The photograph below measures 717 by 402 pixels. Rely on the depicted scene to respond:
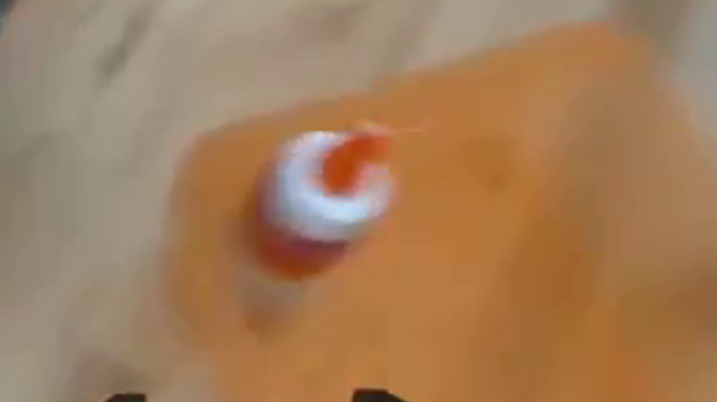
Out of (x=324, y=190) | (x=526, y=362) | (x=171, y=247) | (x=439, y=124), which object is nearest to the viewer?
(x=324, y=190)

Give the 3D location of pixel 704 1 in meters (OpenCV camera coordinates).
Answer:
(0.165, -0.096, 0.488)

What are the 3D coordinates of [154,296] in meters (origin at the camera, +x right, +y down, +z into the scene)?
(-0.074, 0.035, 0.314)

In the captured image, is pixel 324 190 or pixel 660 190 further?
pixel 660 190

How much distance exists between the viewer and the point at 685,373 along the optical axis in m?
0.39

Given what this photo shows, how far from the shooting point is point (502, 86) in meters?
0.36

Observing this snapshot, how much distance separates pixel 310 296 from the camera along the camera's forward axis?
0.34 m

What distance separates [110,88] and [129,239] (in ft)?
0.21

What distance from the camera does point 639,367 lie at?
1.244 feet

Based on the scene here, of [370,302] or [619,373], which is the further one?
[619,373]

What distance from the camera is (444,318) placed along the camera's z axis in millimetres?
356

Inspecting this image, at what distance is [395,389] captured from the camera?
0.34 metres

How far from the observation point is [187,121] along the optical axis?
35.1 centimetres

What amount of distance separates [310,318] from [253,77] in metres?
0.10

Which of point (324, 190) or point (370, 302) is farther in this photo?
point (370, 302)

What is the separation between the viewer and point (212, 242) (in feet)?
1.09

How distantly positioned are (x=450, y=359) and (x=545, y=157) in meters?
0.11

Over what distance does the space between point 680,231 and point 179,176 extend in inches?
8.64

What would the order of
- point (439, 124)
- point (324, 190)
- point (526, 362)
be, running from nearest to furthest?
point (324, 190) → point (526, 362) → point (439, 124)

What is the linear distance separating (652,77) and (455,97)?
0.13 m

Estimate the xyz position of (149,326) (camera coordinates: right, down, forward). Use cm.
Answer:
(-7.5, 4.5, 30.9)

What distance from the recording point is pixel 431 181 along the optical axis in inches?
15.00

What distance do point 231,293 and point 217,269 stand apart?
11 mm
